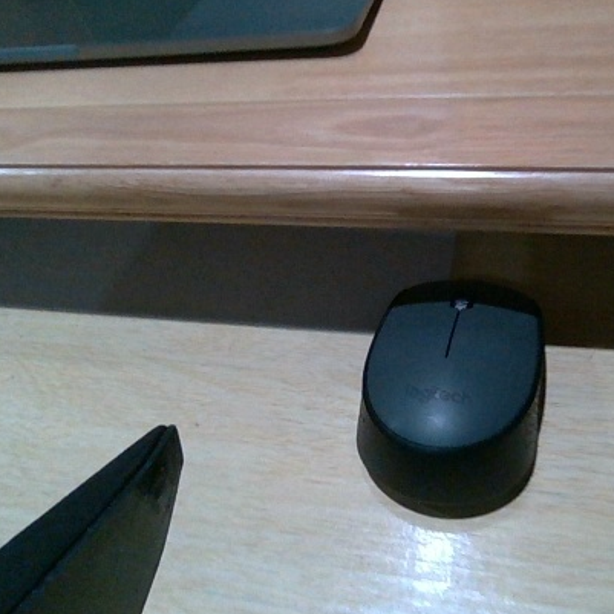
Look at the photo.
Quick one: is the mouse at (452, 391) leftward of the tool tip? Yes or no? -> no
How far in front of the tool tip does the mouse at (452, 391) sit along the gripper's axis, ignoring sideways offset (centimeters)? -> 7.7
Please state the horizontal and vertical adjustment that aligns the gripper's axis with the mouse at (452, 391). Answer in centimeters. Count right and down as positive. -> 2.0, 4.9
